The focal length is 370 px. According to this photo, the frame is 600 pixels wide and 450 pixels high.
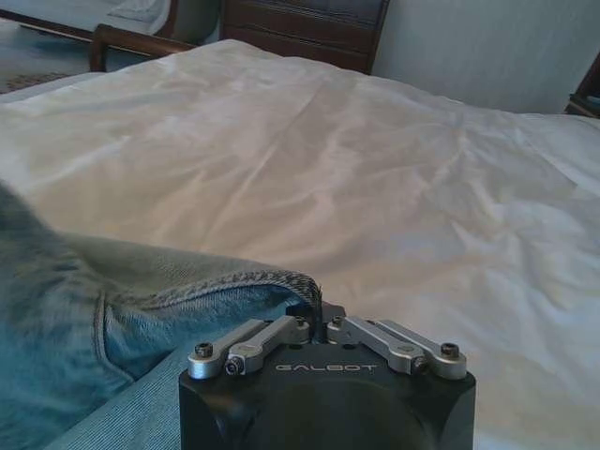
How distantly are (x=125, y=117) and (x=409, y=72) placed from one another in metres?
2.880

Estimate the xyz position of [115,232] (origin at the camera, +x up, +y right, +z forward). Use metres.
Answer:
(-0.007, -0.198, 0.402)

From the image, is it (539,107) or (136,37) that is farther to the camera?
(539,107)

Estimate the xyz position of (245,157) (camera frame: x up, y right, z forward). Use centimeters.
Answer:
(10.9, -7.8, 57.1)

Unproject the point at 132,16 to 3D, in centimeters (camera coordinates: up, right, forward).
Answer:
(148.3, -114.5, 256.0)

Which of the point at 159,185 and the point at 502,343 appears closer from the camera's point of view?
the point at 502,343

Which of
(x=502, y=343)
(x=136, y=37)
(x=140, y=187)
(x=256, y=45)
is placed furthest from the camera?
(x=256, y=45)

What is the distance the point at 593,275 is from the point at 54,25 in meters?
3.449

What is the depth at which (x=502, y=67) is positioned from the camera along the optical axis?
9.343ft

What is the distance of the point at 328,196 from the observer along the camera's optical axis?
1.651ft

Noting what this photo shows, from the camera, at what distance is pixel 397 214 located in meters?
0.510

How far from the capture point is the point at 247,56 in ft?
3.774

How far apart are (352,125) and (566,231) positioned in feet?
1.482

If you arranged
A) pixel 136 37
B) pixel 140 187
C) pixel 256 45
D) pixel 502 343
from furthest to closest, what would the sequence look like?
pixel 256 45
pixel 136 37
pixel 140 187
pixel 502 343

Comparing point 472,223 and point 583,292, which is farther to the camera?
point 472,223

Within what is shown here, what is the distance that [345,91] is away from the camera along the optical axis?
3.373 ft

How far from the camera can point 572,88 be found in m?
2.815

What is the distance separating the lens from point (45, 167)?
1.489 ft

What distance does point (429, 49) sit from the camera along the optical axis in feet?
9.469

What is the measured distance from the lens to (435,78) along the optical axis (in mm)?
2986

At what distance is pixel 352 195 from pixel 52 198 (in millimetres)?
369

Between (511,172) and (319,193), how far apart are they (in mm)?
494

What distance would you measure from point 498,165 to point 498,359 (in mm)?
562
